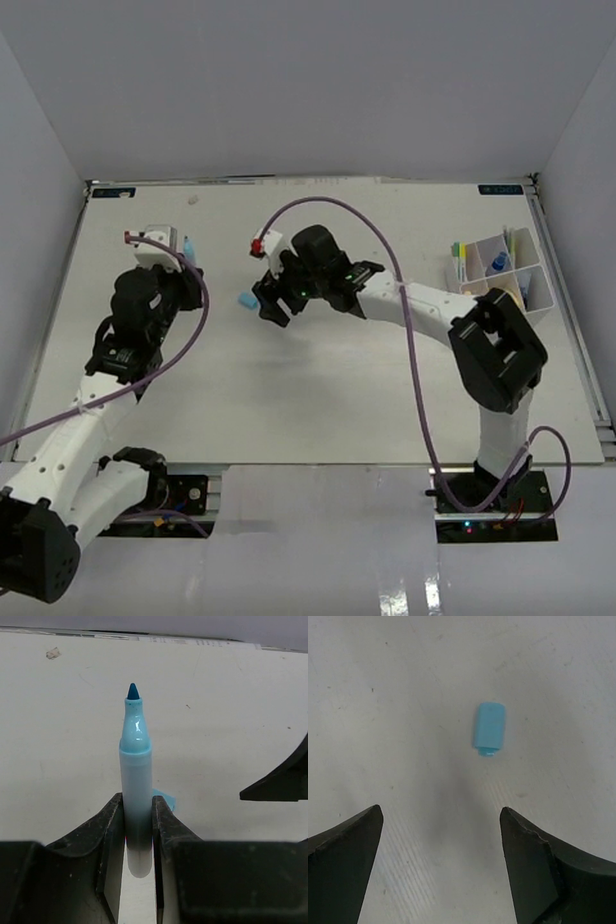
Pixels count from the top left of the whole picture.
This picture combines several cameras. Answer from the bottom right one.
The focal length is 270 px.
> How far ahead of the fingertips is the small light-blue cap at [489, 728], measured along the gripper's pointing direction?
9.8 cm
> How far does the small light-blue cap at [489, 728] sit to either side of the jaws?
Right: 3.8 cm
